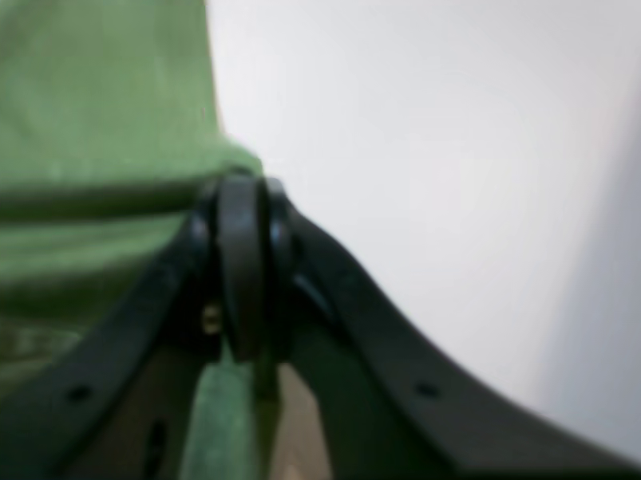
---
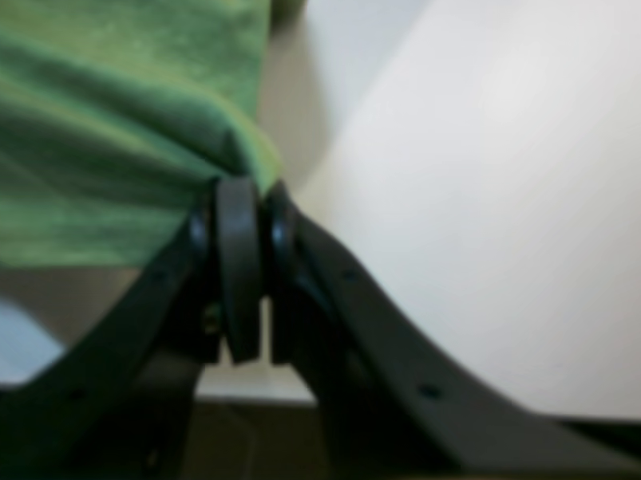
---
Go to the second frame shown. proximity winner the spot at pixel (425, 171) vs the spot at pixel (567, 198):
spot at pixel (425, 171)
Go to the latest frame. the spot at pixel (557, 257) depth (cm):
29.7
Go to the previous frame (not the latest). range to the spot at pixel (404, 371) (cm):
6.2
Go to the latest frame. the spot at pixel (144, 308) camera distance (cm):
7.1
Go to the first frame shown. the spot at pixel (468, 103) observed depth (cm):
18.0
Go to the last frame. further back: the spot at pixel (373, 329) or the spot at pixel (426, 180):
spot at pixel (426, 180)
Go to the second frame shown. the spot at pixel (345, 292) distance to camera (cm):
7.9
